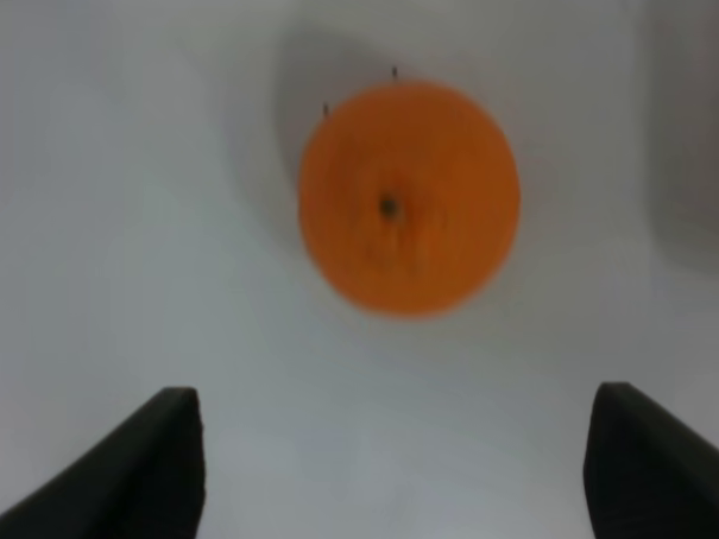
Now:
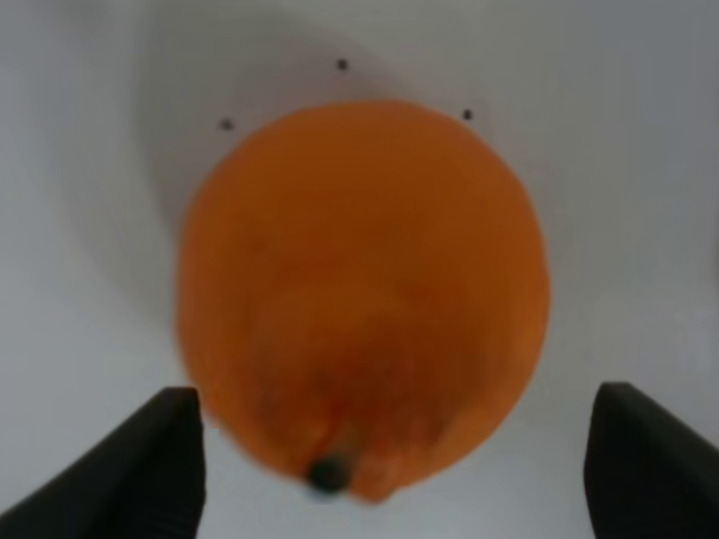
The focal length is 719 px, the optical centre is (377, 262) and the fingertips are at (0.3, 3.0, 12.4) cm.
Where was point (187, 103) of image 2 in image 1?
[301, 94]
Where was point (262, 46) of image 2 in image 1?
[347, 59]
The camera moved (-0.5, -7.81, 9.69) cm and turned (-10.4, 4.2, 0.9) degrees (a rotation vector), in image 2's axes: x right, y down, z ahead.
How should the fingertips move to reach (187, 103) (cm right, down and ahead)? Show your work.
Match in image 1: (301, 94)
Lens distortion: small
Without the rotation = (301, 94) rotated by (10.4, -4.2, -0.9) degrees = (237, -52)
Shift in y = -52 - 103 = -155 px
Pixels from centre = -52 - 262 = -314 px
Depth = (focal length * move down - pixels from centre * move ahead) / shift = (719 * (-7.81) - (-314) * 9.69) / (-155) = (-5615.39 - (-3042.66)) / (-155) = -2572.73 / (-155) = 16.6 cm
Right of the camera = (x - centre x) * depth / focal length = (187 - 377) * 16.6 / 719 = -4.4 cm
Down from the camera = (y - centre y) * depth / focal length = (103 - 262) * 16.6 / 719 = -3.7 cm
Offset = (right, down, depth) - fingertips = (-4.4, -3.7, 16.6) - (0.3, 3.0, 12.4) = (-4.7, -6.7, 4.2) cm
Between the fingers? no
